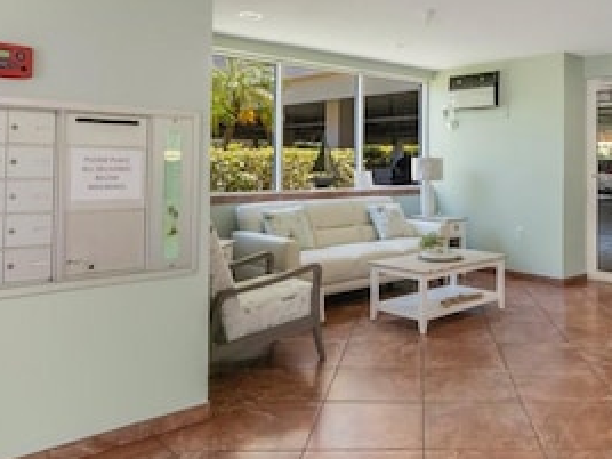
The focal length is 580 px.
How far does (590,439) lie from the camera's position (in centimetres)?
256

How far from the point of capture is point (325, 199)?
6.10 meters

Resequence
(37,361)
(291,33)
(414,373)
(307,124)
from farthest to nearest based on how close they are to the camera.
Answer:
(307,124) → (291,33) → (414,373) → (37,361)

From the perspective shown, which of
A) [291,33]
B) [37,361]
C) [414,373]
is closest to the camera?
[37,361]

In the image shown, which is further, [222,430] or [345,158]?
[345,158]

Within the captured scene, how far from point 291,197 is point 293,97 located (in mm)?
1062

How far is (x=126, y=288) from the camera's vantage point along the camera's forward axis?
2826 millimetres

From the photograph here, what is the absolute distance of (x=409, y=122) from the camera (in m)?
6.97

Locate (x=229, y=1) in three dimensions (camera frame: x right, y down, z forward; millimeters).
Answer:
(-500, -1622, 4081)

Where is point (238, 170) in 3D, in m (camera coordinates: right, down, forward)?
(-0.57, -0.60, 5.75)

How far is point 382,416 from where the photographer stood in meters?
2.99

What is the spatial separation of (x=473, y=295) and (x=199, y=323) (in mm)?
2591

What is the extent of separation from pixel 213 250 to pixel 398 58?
139 inches

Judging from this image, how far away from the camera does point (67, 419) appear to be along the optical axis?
2757 millimetres

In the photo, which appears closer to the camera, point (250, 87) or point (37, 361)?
point (37, 361)

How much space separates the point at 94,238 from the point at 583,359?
2.91 m

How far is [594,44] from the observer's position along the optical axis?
4971mm

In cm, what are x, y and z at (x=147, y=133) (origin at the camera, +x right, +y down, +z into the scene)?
(-68, -45, 277)

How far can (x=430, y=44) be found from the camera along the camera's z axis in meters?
5.26

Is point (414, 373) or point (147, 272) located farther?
point (414, 373)

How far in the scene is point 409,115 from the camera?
6.95m

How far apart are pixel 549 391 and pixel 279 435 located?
4.76 feet

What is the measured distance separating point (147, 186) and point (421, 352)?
2100 millimetres
